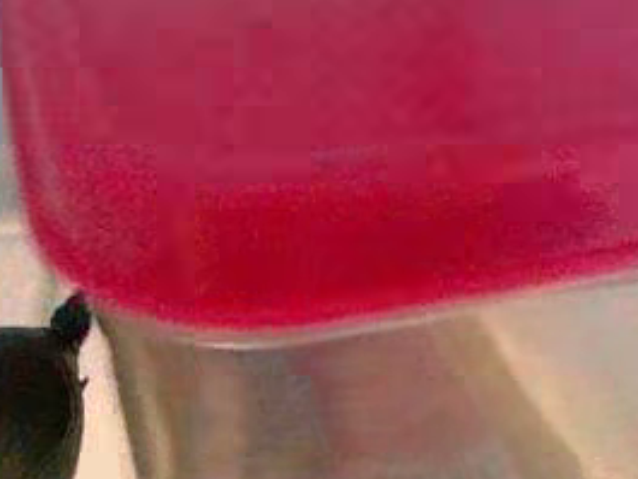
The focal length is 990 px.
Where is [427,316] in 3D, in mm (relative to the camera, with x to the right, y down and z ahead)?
(7, 5, 59)

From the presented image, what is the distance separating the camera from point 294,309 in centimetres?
6.0

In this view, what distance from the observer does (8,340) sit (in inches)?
3.35

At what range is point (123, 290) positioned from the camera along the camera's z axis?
0.067 metres

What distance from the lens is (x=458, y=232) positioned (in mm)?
62

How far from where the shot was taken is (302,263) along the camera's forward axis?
62 mm

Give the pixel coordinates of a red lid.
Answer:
[477,167]

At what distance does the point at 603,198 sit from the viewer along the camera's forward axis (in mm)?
69

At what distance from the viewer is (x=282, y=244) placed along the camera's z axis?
0.063 m

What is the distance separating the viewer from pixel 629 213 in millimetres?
71
